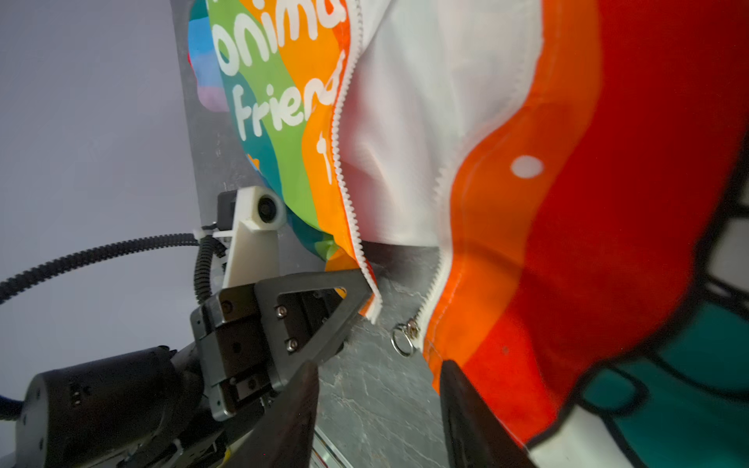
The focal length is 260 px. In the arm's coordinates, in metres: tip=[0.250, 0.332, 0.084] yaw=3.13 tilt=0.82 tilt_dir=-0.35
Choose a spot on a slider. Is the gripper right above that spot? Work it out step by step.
Slider: pixel (414, 328)
Going straight down, the gripper lands at: (453, 313)
Error right in the picture ≈ -0.030 m
Error up in the picture ≈ -0.025 m
Picture right, in the arm's axes = (cos(yaw), sin(yaw)) = (cos(3.13), sin(3.13)) = (-1.000, 0.012)
Picture up, in the arm's axes = (-sin(yaw), cos(yaw)) = (-0.012, -1.000)
Move = error right × picture right + error up × picture up = -0.030 × (-1.000, 0.012) + (-0.025) × (-0.012, -1.000) = (0.030, 0.025) m
New position = tip + move = (0.250, 0.332) + (0.030, 0.025) = (0.280, 0.357) m
Length of the move = √(0.030² + 0.025²) = 0.039 m
Lined up (within 0.02 m)? 0.039 ≥ 0.02, so no
